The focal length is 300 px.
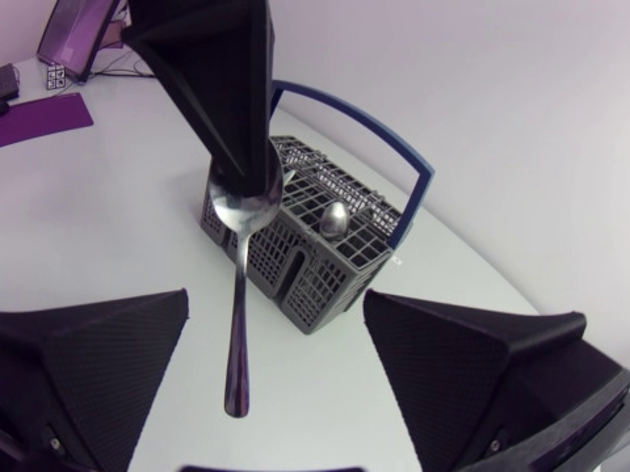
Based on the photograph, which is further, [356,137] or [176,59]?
[356,137]

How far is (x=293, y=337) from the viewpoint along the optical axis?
31.8 cm

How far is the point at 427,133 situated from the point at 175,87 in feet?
2.219

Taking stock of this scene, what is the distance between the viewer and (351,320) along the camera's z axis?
36.7 centimetres

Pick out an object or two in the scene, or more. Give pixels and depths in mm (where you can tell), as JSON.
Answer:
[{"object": "metal spoon", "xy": [239, 289]}, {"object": "blue handle", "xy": [397, 144], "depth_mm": 258}]

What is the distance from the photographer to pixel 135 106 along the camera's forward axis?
58.2 centimetres

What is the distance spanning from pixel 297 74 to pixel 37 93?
78.8cm

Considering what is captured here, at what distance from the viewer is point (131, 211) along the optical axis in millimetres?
353

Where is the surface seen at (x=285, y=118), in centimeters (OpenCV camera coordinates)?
(-8.1, -34.3, 82.2)

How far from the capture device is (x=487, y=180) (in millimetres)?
598

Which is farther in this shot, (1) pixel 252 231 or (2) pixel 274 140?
(2) pixel 274 140

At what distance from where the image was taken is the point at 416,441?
0.212 ft

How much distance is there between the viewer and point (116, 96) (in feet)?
1.958

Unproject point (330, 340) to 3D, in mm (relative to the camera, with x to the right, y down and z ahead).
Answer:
(19, 121, 334)

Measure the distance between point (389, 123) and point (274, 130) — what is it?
0.961 ft

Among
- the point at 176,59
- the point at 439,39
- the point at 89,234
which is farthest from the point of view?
the point at 439,39

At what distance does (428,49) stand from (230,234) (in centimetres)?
60.9

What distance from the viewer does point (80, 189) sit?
0.338 m
